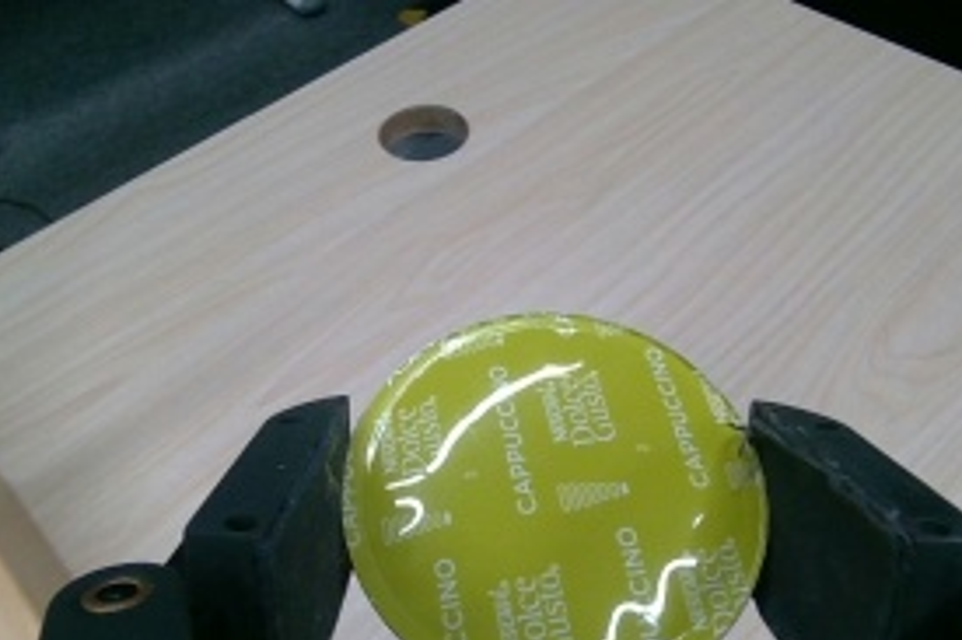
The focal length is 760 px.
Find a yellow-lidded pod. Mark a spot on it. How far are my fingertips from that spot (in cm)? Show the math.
Where the fingertips would meet: at (547, 470), depth ≈ 11.4 cm
Yellow-lidded pod: at (557, 491), depth ≈ 8.6 cm
Forward = object depth − fingertip depth = 8.6 − 11.4 = -2.8 cm
Right of the fingertips ≈ -0.1 cm
Down from the fingertips ≈ 0.1 cm
Straight-line distance = √(forward² + right² + down²) = √((-2.8)² + (-0.1)² + 0.1²) = 2.8 cm
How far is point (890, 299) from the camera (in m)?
0.343
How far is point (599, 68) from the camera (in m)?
0.450
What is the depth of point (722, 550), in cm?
8.4
